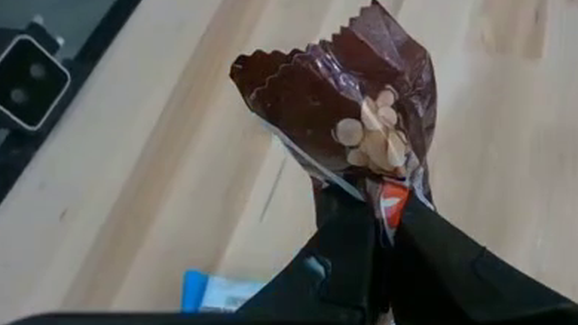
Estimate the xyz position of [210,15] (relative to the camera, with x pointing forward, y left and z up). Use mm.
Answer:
(331, 53, 100)

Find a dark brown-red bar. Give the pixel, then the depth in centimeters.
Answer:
(351, 112), 9.5 centimeters

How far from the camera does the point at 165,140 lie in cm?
28.6

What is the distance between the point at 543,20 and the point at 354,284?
26.6 centimetres

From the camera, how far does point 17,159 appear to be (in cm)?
30.1

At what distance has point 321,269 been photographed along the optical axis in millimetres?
69

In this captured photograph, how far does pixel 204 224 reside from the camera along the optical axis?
10.00 inches

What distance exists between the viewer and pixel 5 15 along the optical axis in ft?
5.988

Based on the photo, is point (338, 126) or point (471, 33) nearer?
point (338, 126)

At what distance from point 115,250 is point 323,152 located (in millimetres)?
192

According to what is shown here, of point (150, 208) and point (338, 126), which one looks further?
point (150, 208)

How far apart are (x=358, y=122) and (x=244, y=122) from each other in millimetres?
190

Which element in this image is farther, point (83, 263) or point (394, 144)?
point (83, 263)

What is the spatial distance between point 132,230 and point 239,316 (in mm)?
239

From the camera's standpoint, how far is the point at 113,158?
28.9 cm

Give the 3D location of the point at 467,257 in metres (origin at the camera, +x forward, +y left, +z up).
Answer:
(0.071, -0.027, -0.014)

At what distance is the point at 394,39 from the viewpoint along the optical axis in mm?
101

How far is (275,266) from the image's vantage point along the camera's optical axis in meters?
0.234
